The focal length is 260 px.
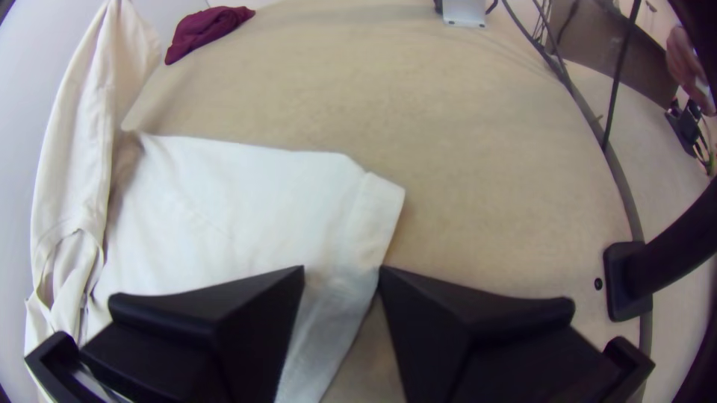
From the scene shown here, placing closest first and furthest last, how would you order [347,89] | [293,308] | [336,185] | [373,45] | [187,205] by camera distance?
[293,308]
[336,185]
[187,205]
[347,89]
[373,45]

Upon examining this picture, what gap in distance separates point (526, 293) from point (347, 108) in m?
0.153

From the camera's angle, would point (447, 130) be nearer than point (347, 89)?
Yes

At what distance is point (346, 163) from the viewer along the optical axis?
14.0 cm

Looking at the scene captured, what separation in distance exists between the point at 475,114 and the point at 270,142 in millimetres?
137

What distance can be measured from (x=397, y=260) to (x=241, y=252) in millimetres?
81

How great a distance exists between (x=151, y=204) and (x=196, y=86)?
169mm

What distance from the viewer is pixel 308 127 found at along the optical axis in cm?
16.5

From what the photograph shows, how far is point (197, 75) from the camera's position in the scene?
0.271 metres

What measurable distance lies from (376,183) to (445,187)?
0.118ft

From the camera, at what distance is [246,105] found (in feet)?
0.648

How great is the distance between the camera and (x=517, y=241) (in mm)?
103

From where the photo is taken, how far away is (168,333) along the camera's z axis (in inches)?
1.49

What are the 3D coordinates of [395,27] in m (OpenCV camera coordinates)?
(0.058, -0.190, 0.220)

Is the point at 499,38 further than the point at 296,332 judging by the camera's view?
Yes

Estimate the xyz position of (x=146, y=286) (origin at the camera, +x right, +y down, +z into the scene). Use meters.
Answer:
(-0.133, 0.055, 0.134)

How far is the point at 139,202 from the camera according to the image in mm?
175

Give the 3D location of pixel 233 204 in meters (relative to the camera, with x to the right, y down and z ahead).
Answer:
(-0.065, -0.001, 0.147)

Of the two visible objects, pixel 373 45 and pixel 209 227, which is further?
pixel 373 45

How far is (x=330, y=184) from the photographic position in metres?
0.134

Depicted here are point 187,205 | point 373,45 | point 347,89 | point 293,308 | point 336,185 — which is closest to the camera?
point 293,308

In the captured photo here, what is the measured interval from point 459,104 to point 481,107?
1.6 cm

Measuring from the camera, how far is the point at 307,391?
0.091m
